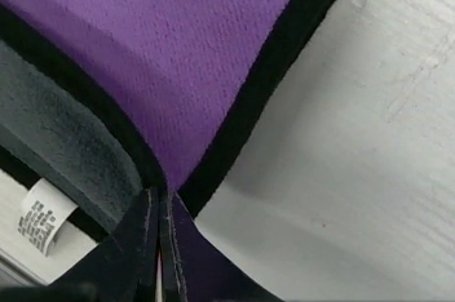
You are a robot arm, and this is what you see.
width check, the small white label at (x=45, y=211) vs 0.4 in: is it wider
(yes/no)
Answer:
Yes.
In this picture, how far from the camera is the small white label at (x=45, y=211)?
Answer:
8.9 in.
